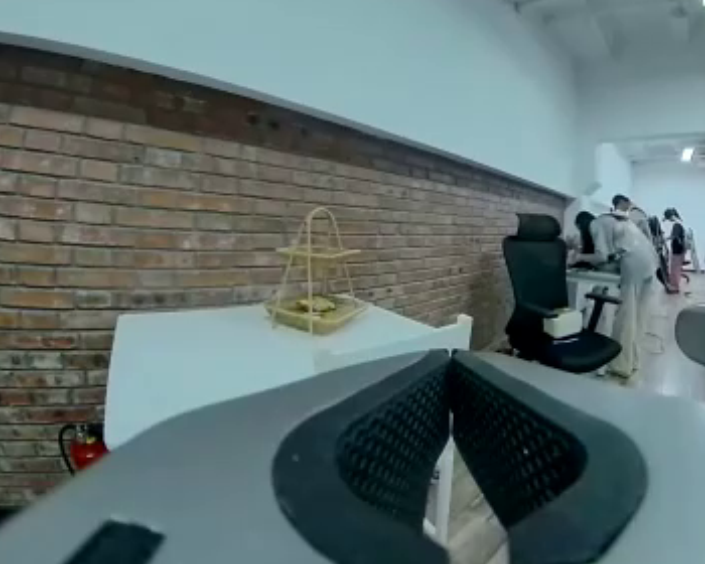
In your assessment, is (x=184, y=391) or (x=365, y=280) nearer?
(x=184, y=391)

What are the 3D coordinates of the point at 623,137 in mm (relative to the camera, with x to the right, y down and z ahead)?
(2616, -1317, 1973)

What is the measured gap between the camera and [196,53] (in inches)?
28.03

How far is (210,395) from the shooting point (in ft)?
1.935

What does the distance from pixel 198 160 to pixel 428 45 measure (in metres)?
1.108

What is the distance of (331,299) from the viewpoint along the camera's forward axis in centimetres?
106.3

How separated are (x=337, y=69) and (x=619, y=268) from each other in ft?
7.124

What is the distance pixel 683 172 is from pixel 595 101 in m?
3.255

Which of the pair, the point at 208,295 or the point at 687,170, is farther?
the point at 687,170

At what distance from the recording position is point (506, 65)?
148.4 cm

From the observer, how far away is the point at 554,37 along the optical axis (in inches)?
72.55

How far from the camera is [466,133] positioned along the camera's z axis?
4.553 ft

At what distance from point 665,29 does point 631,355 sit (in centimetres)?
317.7

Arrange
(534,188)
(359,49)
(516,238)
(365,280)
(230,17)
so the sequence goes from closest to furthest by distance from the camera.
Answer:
(230,17), (359,49), (365,280), (516,238), (534,188)

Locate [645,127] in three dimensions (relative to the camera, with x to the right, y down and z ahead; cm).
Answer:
(274.3, -135.7, 176.0)

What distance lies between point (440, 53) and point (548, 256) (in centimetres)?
136.4

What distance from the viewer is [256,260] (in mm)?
1100

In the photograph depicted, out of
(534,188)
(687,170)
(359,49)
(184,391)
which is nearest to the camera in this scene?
(184,391)

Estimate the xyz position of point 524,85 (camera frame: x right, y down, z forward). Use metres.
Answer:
(1.197, -1.403, 1.644)

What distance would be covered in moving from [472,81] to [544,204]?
1.596 meters

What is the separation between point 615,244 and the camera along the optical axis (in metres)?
1.594

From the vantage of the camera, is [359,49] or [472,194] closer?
[359,49]

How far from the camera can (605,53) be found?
183.4 centimetres
